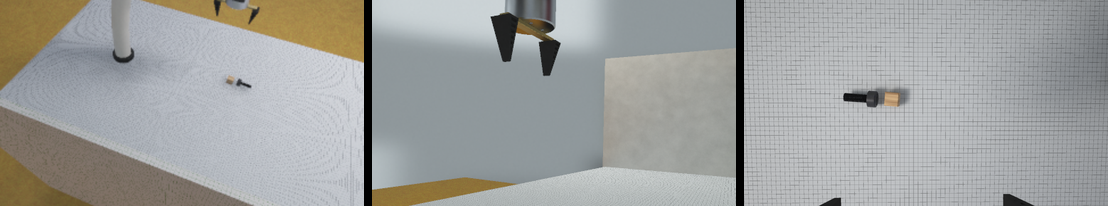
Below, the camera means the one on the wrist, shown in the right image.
Prompt: Measure how far the bolt at x=867, y=98 and the cube at x=892, y=99 are from each other. (Unit: cm) Answer in JSON.
Response: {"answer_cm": 4.3}

Prompt: How far is the cube at x=892, y=99 from me, looking through this camera? (Unit: cm) Answer in JSON.
Response: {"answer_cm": 34.4}

Prompt: How far away from the viewer does the bolt at x=867, y=98 sit? (Unit: cm) Answer in JSON.
Response: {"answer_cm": 33.8}

Prompt: What's the distance to the point at x=1106, y=69 from the camera position? (Unit: cm) Answer in JSON.
Response: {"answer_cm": 37.4}

Prompt: Taking 20 cm as the threshold, is the point at x=1021, y=188 beyond it from the camera? Answer in JSON.
Response: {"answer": true}

Prompt: What's the camera's distance to the point at x=944, y=101? (Unit: cm) Answer in JSON.
Response: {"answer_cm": 37.1}

Prompt: In this picture, how far from the camera is the point at x=1014, y=61? (Unit: cm) Answer in JSON.
Response: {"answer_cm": 37.0}

Prompt: How far is the point at x=909, y=165 from where the picture was taken? (Unit: cm) Answer in JSON.
Response: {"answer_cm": 37.6}

